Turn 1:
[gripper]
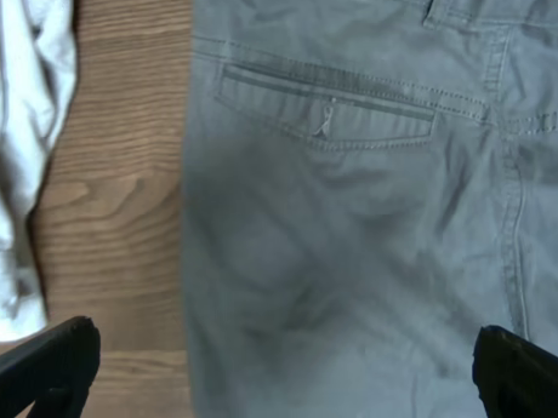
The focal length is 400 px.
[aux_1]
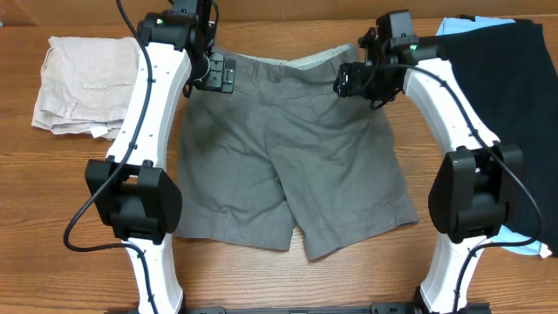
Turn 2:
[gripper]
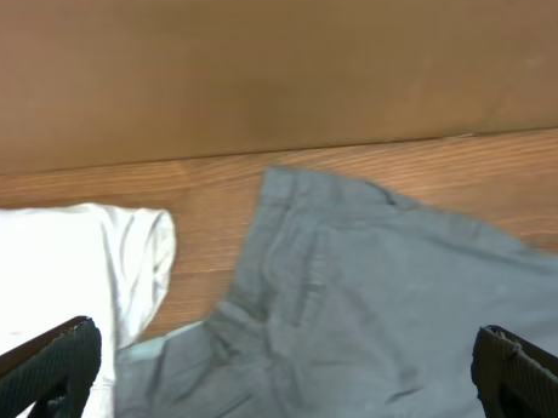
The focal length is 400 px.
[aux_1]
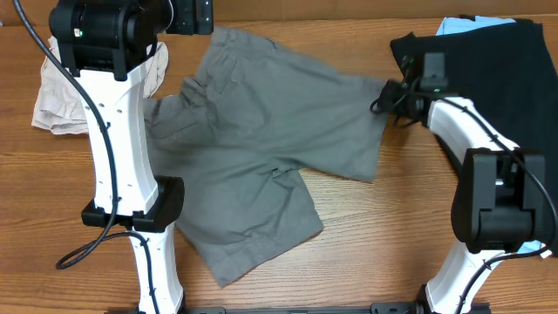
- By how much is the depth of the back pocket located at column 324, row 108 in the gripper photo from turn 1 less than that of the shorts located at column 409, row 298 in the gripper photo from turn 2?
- 24.0 centimetres
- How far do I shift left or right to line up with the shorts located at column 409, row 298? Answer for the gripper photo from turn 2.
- right: 14.9 centimetres
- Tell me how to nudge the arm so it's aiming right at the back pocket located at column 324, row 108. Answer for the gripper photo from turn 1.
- right: 2.3 centimetres / up: 1.6 centimetres
